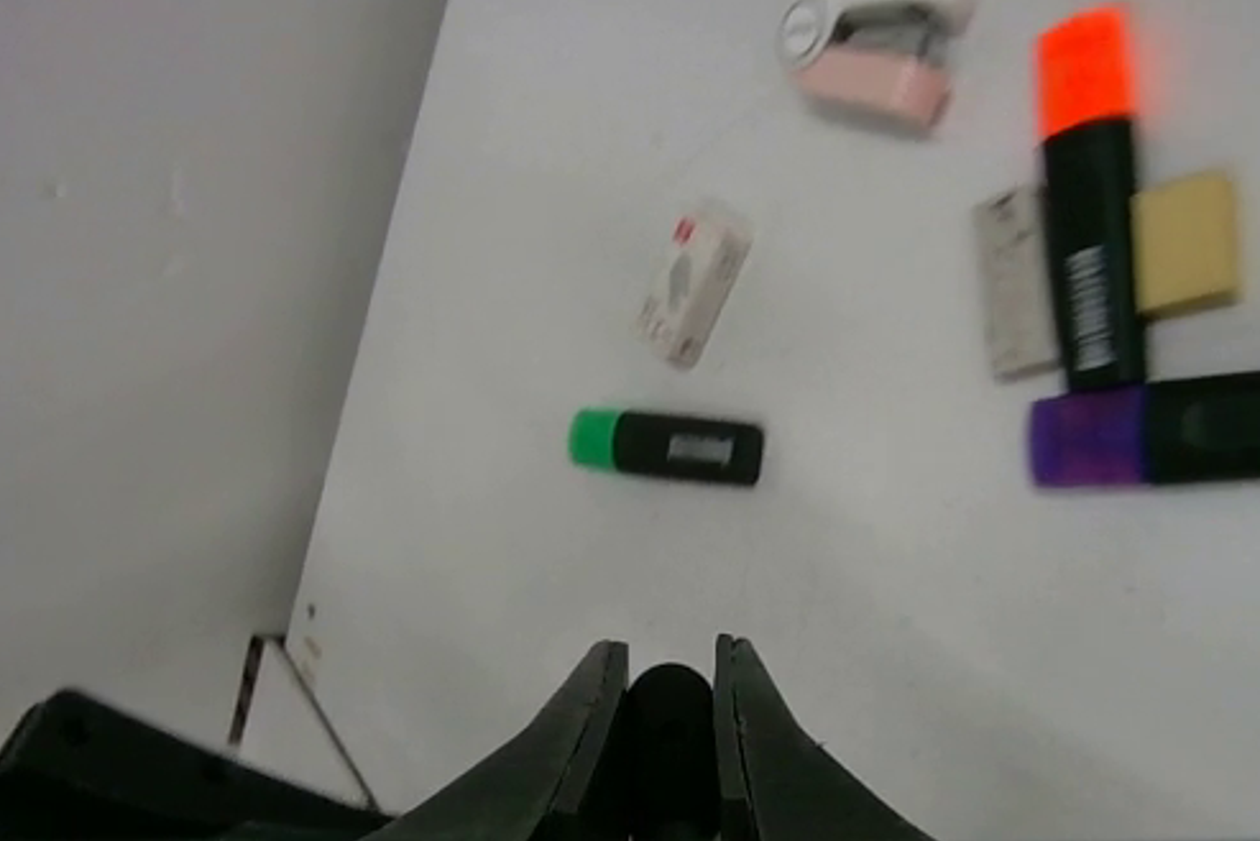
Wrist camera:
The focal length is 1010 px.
> Looking at this picture, how long is the orange marker seen at (x=1087, y=103) in millimeters?
Roughly 103 millimeters.
> How broad is the orange marker seen at (x=1087, y=103) in millimeters?
Roughly 22 millimeters.
